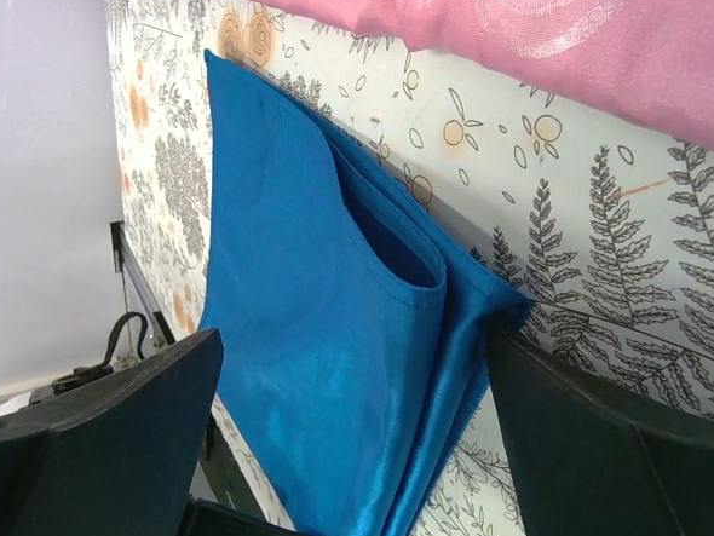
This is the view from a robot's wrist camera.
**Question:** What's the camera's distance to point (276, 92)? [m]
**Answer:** That's 0.226 metres.

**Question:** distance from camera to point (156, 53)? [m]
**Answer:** Point (156, 53) sits about 0.403 metres away.

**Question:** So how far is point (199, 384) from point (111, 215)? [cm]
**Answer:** Best guess: 68.8 centimetres.

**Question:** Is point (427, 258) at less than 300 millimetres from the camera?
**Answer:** yes

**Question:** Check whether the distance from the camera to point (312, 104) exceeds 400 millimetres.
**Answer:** no

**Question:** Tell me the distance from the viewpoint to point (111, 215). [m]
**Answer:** Around 0.720 metres.

